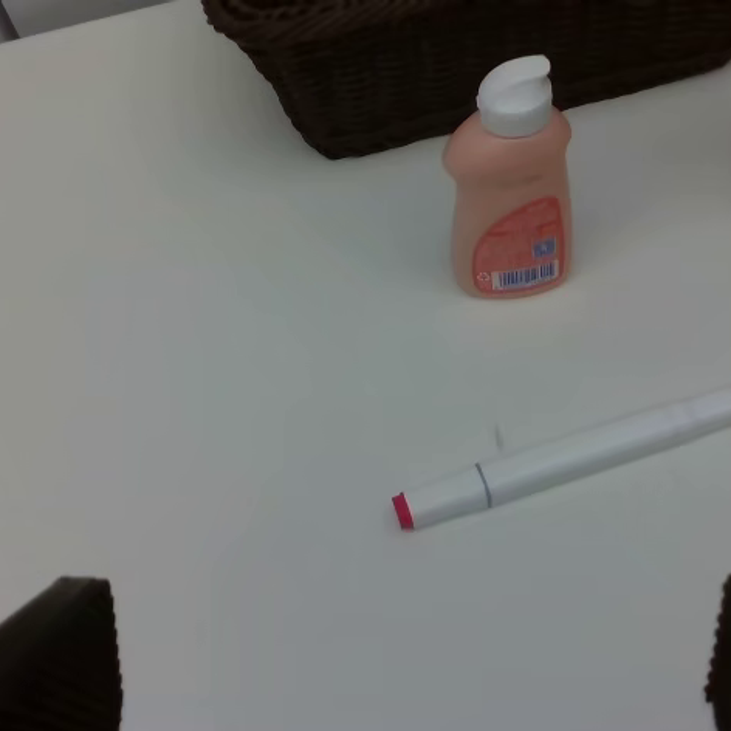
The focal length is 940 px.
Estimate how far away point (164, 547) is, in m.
0.389
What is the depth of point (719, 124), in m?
0.497
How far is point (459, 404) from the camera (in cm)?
41.5
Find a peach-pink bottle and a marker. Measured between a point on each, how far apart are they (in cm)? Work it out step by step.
Peach-pink bottle: pixel (504, 155), depth: about 37.6 cm
Marker: pixel (491, 483), depth: about 37.9 cm
Offset in the image plane: about 13.1 cm
Depth offset = 37.9 - 37.6 = 0.3 cm
Total distance = sqrt(offset in the image plane^2 + depth offset^2) = sqrt(13.1^2 + 0.3^2) = 13.1 cm
